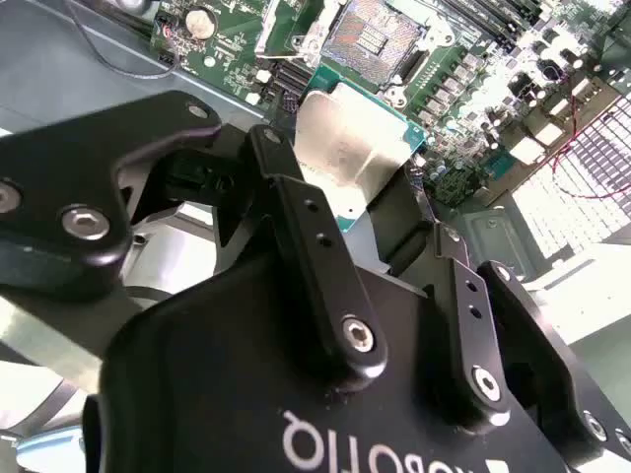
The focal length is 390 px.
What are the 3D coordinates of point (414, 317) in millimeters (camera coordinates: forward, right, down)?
(94, 24, 20)

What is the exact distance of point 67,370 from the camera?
67 mm

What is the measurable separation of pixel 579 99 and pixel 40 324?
35.6 centimetres

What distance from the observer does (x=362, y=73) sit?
29.8cm

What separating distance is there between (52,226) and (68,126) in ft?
0.092

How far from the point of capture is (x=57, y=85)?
22.7 centimetres

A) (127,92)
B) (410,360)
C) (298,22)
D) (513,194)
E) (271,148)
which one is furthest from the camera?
(513,194)

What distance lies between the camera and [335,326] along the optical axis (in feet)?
0.218

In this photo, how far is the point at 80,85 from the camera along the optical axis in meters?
0.237

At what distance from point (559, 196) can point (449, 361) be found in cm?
26.7

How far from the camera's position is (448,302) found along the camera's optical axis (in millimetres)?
97

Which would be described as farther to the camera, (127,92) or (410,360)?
(127,92)

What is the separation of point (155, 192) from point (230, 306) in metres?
0.050

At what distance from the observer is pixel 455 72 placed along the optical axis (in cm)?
29.2

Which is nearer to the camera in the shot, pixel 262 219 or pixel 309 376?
pixel 309 376

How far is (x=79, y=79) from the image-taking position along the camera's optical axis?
0.788 feet

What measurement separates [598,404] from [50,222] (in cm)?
12.4

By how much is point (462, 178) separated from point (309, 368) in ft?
1.109

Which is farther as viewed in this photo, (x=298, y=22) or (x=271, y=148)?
(x=298, y=22)

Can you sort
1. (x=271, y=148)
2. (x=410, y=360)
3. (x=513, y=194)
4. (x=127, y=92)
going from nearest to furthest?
(x=410, y=360) < (x=271, y=148) < (x=127, y=92) < (x=513, y=194)

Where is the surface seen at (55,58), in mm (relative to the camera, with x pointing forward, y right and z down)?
(241, -161, -110)

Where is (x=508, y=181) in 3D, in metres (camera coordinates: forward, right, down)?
(0.338, 0.169, -0.046)

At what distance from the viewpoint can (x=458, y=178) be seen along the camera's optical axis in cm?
36.5
